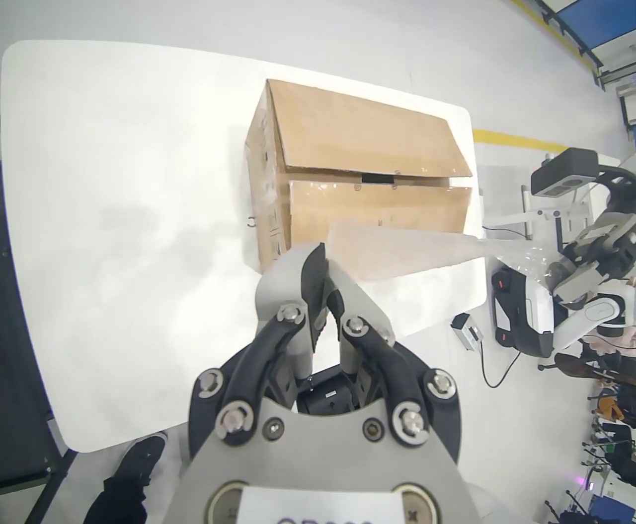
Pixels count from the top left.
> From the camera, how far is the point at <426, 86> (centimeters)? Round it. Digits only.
144
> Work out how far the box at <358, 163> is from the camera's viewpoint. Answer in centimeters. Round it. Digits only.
28
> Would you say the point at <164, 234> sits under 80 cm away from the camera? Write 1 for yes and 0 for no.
1
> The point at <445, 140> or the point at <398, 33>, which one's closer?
point at <445, 140>
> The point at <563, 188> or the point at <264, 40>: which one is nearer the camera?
point at <563, 188>
